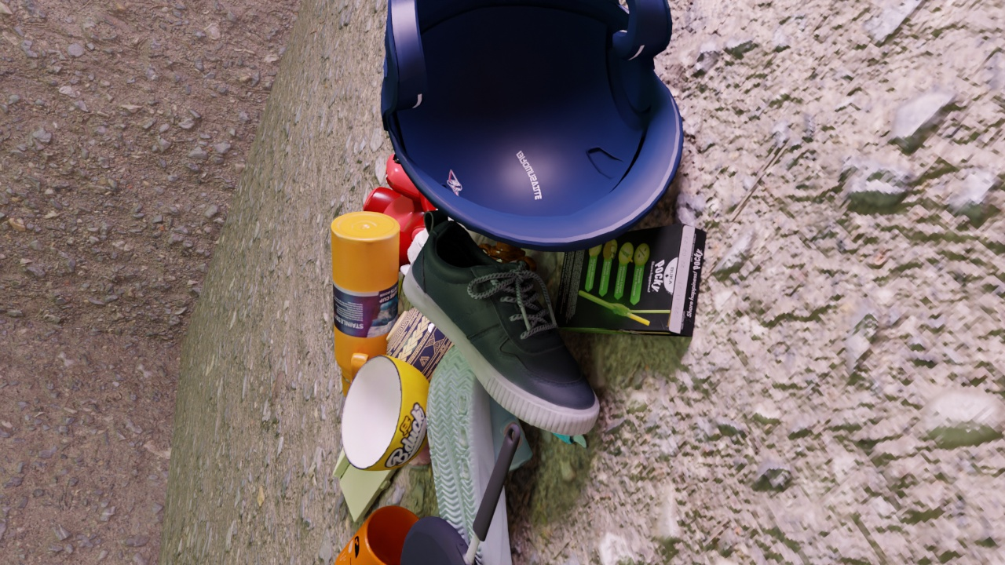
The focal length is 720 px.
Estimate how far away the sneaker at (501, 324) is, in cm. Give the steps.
Edge pixels: (424, 222), (596, 422)
Actual size across the view: about 22.6 cm
Size in pixels = sqrt((596 - 424)^2 + (422 - 222)^2) = 264 px
Distance from the camera = focal length * actual size / size in pixels = 720 * 22.6 / 264 = 61.6 cm
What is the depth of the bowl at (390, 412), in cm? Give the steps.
Edge pixels: (383, 355), (383, 470)
Actual size across the view: about 12.1 cm
Size in pixels = 470 - 355 = 115 px
Distance from the camera = focal length * actual size / size in pixels = 720 * 12.1 / 115 = 75.8 cm
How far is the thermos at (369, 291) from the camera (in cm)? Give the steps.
Edge pixels: (347, 213), (346, 392)
Actual size across the view: about 21.1 cm
Size in pixels = sqrt((347 - 346)^2 + (392 - 213)^2) = 179 px
Distance from the camera = focal length * actual size / size in pixels = 720 * 21.1 / 179 = 84.9 cm
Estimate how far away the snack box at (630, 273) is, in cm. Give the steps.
Edge pixels: (560, 280), (700, 280)
Actual size across the view: about 11.5 cm
Size in pixels = 700 - 560 = 140 px
Distance from the camera = focal length * actual size / size in pixels = 720 * 11.5 / 140 = 59.1 cm
